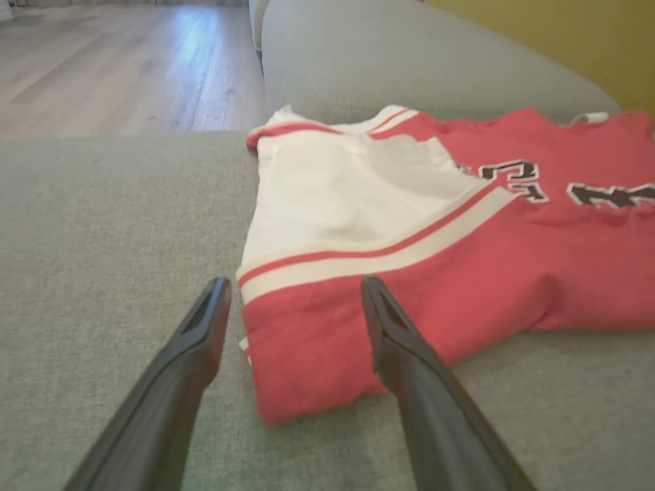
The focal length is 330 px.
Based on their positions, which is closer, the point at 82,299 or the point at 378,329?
the point at 378,329

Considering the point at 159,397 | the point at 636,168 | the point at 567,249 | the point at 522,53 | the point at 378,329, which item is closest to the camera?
the point at 159,397

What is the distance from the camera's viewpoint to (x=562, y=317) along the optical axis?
0.455ft

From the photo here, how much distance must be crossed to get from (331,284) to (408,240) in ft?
0.159

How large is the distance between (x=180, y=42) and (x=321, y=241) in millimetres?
2236

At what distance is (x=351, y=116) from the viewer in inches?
18.36

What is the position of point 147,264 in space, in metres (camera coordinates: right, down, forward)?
(-0.086, 0.009, 0.152)

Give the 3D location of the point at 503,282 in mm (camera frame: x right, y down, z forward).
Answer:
(71, 15, 140)

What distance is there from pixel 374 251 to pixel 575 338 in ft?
0.304

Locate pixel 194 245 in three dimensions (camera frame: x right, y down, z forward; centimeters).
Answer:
(-6.8, 0.0, 16.5)

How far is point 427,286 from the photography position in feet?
0.462

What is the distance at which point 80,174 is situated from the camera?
8.40 inches

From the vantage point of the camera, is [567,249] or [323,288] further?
[567,249]

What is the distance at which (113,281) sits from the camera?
143mm

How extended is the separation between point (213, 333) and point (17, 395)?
0.091m

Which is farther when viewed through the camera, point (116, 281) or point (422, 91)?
point (422, 91)

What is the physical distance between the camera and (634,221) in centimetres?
20.3

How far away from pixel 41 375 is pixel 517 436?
0.562 feet

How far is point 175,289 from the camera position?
0.470 feet

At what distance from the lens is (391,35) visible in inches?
25.51

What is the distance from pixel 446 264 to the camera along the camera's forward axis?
14.9 centimetres

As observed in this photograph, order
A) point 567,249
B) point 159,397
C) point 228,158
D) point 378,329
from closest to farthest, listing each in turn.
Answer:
point 159,397
point 378,329
point 567,249
point 228,158

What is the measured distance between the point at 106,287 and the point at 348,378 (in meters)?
0.114
